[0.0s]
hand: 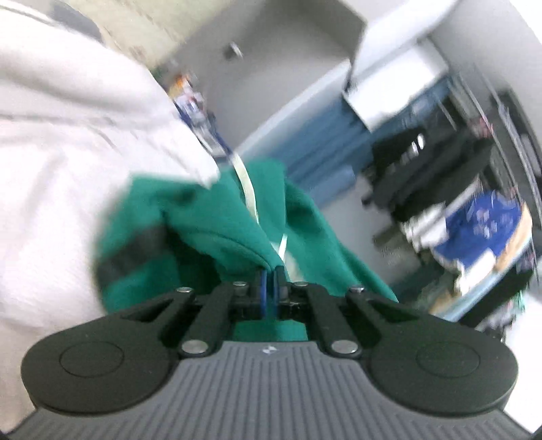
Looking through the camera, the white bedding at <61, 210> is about 0.22 meters away.
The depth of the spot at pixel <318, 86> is 1.25 meters.
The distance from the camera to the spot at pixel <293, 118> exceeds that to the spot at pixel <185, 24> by 0.78 meters.
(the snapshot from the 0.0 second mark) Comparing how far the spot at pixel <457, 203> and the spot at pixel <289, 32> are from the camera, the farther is the spot at pixel <457, 203>.
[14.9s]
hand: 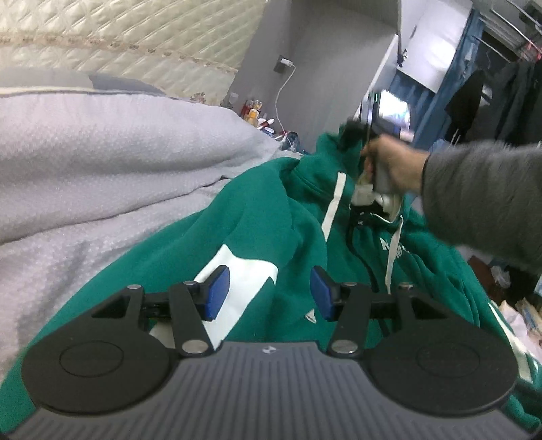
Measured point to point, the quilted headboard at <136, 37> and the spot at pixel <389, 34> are 1.17 meters apart.
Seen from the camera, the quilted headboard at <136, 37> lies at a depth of 0.47 meters.
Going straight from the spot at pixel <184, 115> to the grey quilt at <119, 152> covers 0.14 meters.
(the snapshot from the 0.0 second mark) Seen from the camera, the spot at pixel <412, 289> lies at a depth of 2.09 meters.
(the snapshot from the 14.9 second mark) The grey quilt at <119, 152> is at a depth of 0.24 meters.
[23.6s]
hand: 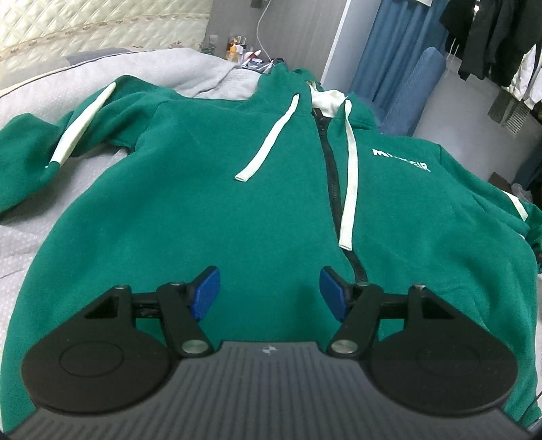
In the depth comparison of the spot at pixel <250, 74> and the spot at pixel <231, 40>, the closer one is the spot at pixel <250, 74>.
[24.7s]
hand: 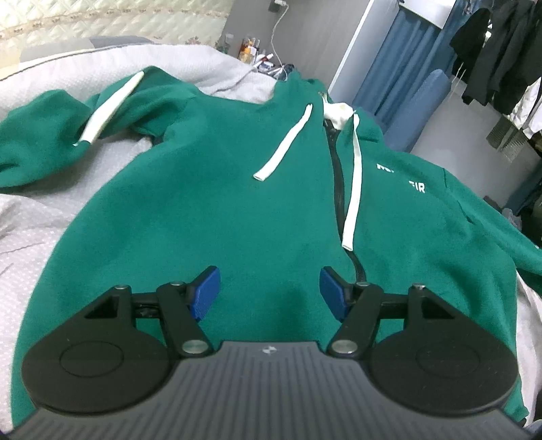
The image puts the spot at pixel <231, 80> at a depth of 0.55 meters.
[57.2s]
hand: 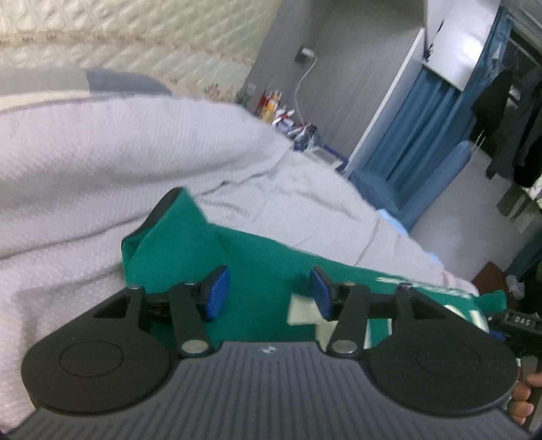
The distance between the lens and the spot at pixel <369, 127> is 1.11 meters.
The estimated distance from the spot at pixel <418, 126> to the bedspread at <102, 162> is 2.03 meters.
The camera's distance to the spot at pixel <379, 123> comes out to 1.23 meters.
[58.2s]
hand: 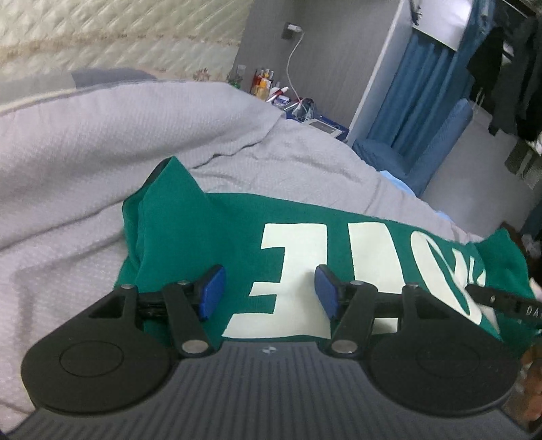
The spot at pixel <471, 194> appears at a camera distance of 1.62 meters.
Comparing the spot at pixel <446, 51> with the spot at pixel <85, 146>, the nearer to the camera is the spot at pixel <85, 146>.
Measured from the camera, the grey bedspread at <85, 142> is 0.21 meters away.
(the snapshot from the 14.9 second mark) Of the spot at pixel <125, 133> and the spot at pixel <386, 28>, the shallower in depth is the spot at pixel <125, 133>.
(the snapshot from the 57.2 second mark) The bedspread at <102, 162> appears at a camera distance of 0.21 meters.
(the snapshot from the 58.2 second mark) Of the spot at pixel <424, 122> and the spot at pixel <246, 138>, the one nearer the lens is the spot at pixel <246, 138>.
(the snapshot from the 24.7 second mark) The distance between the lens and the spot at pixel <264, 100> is 0.56 meters.
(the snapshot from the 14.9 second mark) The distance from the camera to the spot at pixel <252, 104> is 1.17 meters.
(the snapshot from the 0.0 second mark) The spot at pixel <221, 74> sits 1.30 meters from the camera.
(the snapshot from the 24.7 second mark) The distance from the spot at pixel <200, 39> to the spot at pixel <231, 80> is 0.53 meters.
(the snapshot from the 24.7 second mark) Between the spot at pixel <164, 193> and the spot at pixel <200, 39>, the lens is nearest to the spot at pixel <164, 193>.
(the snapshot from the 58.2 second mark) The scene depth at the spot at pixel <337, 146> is 0.48 meters.
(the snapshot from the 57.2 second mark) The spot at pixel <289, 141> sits 0.52 meters from the camera.
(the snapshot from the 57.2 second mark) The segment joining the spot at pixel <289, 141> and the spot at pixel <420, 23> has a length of 1.02 meters.
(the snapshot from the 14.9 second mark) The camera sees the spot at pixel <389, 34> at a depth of 0.97 meters.
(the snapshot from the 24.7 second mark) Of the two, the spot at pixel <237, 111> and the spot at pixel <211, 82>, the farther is the spot at pixel <211, 82>.
